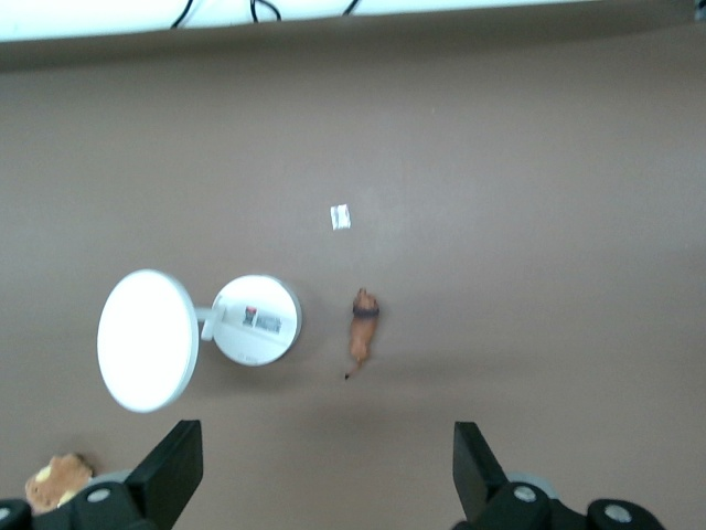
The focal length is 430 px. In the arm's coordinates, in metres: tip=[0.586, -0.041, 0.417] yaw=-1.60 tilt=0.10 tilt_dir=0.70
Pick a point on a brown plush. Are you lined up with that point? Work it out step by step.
Brown plush: pixel (366, 309)
Spot straight below the gripper: (368, 312)
Error right in the image ≈ -0.003 m
Error up in the image ≈ 0.004 m
Image right, in the arm's axes = (cos(yaw), sin(yaw)) = (cos(-1.60), sin(-1.60)) = (-0.029, -1.000)
Image up, in the arm's axes = (-sin(yaw), cos(yaw)) = (1.000, -0.029)
Move = error right × image right + error up × image up = -0.003 × (-0.029, -1.000) + 0.004 × (1.000, -0.029) = (0.004, 0.003) m
Goal = tip + move = (0.586, -0.041) + (0.004, 0.003) = (0.590, -0.038) m
Length of the move = √(0.004² + 0.003²) = 0.005 m
Lined up (within 0.02 m)? 0.005 < 0.02, so yes
